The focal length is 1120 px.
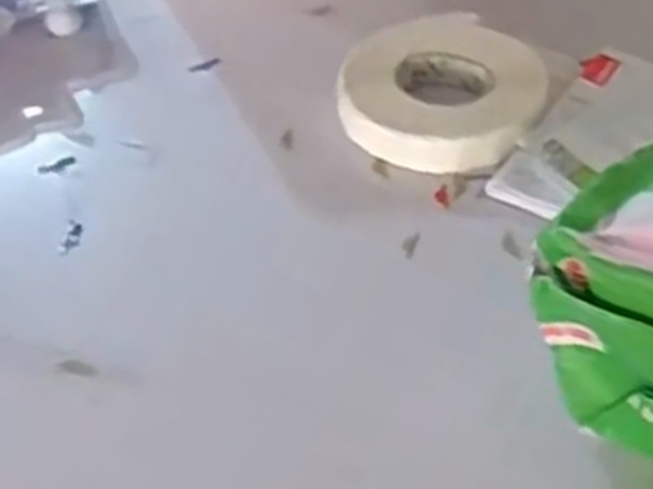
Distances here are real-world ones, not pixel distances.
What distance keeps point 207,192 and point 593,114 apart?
323 mm

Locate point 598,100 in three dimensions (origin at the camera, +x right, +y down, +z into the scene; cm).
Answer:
(23.0, -12.2, 93.4)

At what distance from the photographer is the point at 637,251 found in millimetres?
613

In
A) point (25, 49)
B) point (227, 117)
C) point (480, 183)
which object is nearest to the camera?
point (480, 183)

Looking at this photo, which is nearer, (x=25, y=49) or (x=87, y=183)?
(x=87, y=183)

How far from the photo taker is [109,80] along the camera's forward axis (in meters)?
1.082

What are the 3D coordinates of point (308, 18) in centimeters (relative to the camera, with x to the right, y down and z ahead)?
(-1.6, -22.0, 112.0)

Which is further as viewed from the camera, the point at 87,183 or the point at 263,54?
the point at 263,54

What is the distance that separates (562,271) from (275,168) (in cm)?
35.7

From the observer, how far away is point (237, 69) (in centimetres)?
107.8

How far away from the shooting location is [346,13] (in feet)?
3.676

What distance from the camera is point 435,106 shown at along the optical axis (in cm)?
96.1

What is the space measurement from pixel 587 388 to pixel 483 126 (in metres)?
0.338

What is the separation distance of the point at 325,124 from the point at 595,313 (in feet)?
1.374

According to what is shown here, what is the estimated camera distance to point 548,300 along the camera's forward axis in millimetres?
645

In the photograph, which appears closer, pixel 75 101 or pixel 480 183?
pixel 480 183

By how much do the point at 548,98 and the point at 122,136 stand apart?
37.1cm

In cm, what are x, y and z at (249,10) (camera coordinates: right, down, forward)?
(-7.4, -23.1, 114.8)

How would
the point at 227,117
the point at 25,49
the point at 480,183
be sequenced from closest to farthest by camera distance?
the point at 480,183 → the point at 227,117 → the point at 25,49

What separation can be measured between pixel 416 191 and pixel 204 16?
353mm

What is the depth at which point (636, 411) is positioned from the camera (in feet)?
2.077

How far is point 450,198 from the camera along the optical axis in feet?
2.985

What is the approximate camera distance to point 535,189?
0.883m
